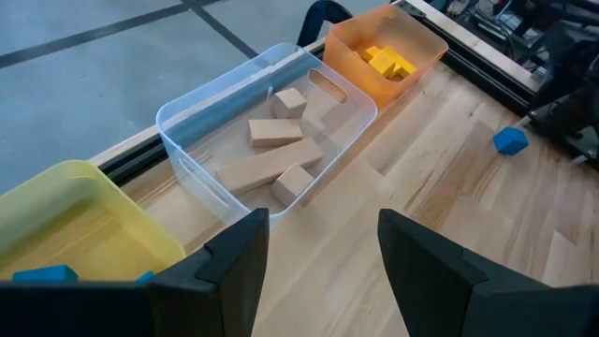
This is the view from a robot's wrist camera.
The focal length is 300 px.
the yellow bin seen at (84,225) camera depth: 26.1 centimeters.
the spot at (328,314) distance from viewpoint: 27.5 centimeters.
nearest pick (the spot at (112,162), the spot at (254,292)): The spot at (254,292).
